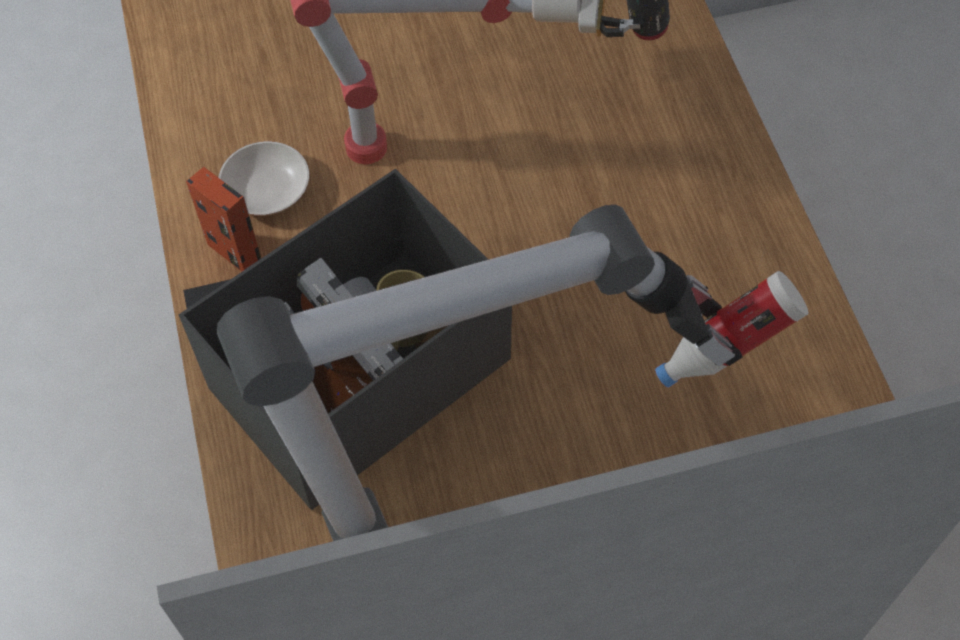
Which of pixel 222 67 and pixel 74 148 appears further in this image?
pixel 74 148

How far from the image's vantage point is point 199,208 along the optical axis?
201.2cm

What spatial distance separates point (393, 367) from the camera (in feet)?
5.739

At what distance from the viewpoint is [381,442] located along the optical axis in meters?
1.886

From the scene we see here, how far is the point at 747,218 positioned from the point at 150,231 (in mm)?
1413

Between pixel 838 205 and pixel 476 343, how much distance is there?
4.492 ft

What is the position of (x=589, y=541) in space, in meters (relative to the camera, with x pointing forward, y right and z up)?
(1.532, 0.128, -0.259)

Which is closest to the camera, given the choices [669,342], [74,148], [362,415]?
[362,415]

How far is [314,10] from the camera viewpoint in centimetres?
187.0

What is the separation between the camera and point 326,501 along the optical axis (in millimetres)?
1527

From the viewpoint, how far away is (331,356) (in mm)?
1268

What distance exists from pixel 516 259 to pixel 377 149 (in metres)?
0.817

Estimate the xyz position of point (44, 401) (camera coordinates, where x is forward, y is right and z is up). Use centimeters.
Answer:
(271.2, -90.0, -16.8)

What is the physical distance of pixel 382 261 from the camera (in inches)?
81.46

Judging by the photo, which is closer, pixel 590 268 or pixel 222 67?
pixel 590 268

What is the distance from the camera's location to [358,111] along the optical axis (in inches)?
82.45

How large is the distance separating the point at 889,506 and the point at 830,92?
161.5 cm
